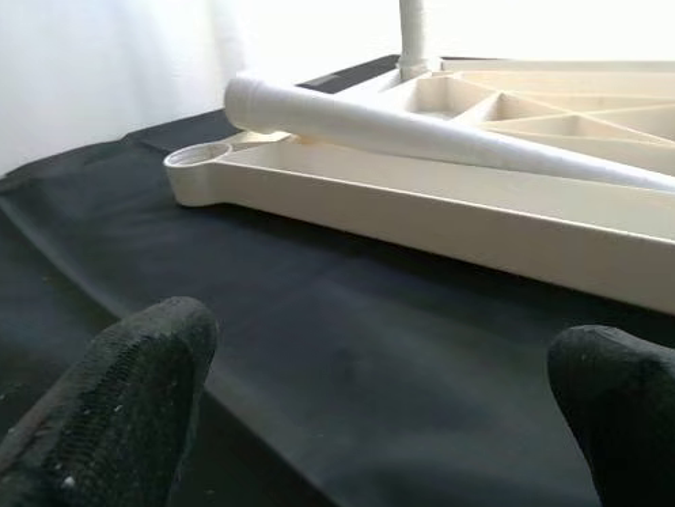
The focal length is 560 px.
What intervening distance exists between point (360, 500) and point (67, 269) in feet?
0.960

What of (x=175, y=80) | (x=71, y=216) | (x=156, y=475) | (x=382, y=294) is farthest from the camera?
(x=175, y=80)

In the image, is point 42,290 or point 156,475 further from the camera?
point 42,290

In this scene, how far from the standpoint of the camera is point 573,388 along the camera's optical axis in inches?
3.56

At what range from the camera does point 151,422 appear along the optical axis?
71 mm

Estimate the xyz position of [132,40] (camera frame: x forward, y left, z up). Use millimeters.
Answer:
(651, 242, 251)

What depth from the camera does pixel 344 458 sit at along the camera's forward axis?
8.57 inches

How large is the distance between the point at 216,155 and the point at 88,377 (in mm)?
405

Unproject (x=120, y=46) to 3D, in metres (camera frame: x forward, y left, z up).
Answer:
(0.643, 0.253, 0.240)

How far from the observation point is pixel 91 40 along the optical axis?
0.618 m

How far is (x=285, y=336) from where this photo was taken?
28.7 centimetres

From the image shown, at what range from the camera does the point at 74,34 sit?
604 millimetres

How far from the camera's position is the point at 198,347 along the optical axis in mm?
91

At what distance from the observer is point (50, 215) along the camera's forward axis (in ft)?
1.644

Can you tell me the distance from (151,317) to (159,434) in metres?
0.018

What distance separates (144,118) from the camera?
2.255 ft

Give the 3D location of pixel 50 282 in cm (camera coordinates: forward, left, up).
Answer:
(38.2, 19.7, -2.0)

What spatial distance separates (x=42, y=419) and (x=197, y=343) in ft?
0.102

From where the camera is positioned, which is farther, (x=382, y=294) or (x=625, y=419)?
(x=382, y=294)

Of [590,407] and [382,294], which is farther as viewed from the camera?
[382,294]

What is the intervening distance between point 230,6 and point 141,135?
0.682 ft

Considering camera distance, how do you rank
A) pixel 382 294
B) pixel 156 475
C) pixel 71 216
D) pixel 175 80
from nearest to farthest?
pixel 156 475 < pixel 382 294 < pixel 71 216 < pixel 175 80

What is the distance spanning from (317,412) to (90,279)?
0.219 meters
